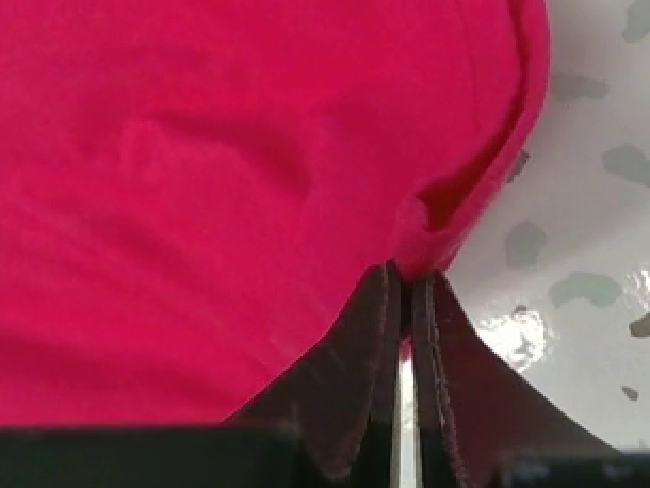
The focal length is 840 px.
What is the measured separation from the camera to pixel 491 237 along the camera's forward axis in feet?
0.764

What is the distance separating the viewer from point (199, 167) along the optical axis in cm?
25.2

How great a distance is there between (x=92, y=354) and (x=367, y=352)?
210 millimetres

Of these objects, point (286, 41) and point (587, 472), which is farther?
point (286, 41)

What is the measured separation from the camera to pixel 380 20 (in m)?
0.218

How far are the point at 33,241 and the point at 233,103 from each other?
0.090 meters

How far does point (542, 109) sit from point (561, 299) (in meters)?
0.054

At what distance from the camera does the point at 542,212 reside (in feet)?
0.736

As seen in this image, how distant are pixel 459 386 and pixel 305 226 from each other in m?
0.154

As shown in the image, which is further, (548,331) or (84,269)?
(84,269)

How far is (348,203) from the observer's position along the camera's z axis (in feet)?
0.763

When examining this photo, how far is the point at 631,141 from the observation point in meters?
0.209

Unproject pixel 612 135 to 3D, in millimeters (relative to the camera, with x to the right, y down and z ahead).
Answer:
(75, -28, 211)

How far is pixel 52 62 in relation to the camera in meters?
0.263

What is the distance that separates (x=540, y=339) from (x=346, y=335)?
5.52 inches

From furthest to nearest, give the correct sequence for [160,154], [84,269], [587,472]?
[84,269] → [160,154] → [587,472]

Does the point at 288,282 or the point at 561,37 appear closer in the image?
the point at 561,37

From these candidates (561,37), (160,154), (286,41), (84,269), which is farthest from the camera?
(84,269)

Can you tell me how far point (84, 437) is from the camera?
36 mm

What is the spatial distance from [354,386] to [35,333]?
232mm

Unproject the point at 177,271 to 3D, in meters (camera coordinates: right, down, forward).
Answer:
(-0.045, 0.008, 0.268)

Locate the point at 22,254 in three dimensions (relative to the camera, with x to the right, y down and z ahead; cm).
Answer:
(-10.0, 0.3, 29.0)

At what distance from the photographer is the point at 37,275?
0.954ft
